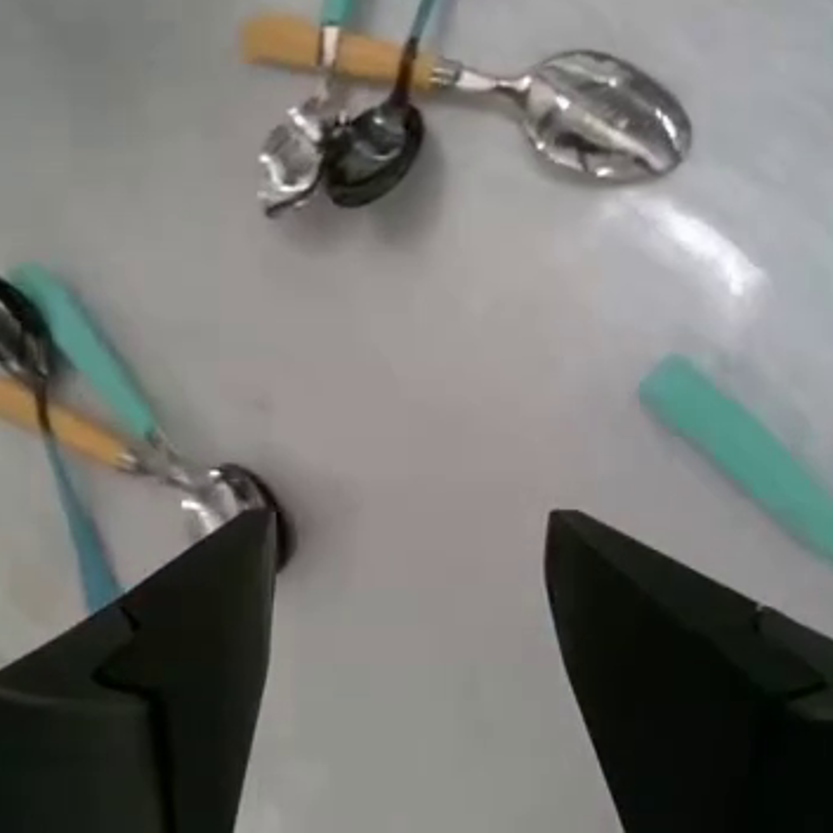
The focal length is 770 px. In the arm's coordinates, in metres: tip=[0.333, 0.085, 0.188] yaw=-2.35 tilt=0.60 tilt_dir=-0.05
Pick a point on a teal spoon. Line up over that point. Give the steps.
Teal spoon: pixel (805, 515)
Spot straight below the gripper: (583, 502)
Gap right in the image ≈ 0.070 m
Gap up in the image ≈ -0.003 m
Image right, in the arm's axes = (cos(yaw), sin(yaw)) = (cos(-2.35), sin(-2.35)) = (-0.703, -0.711)
Image up, in the arm's axes = (-sin(yaw), cos(yaw)) = (0.711, -0.703)
Move = gap right × image right + gap up × image up = 0.070 × (-0.703, -0.711) + (-0.003) × (0.711, -0.703) = (-0.051, -0.048) m
Target = tip + move = (0.333, 0.085) + (-0.051, -0.048) = (0.282, 0.037) m
Length of the move = √((-0.051)² + (-0.048)²) = 0.070 m
Lined up to begin with (within 0.02 m)? 0.070 ≥ 0.02, so no
